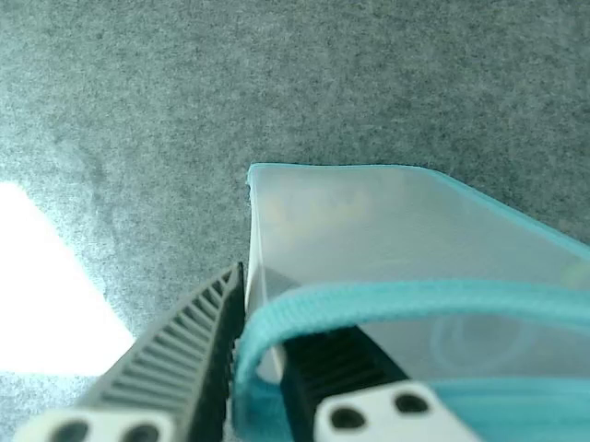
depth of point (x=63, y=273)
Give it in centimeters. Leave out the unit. 27.0
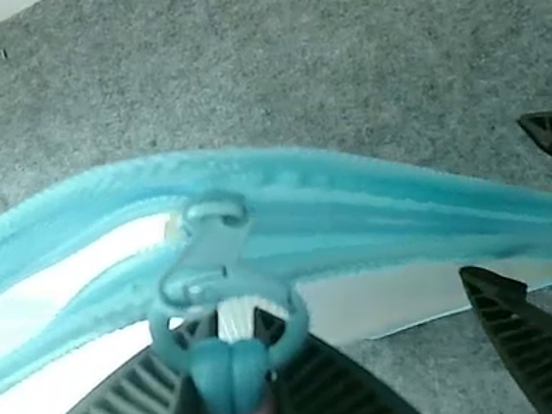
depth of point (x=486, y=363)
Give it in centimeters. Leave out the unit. 28.7
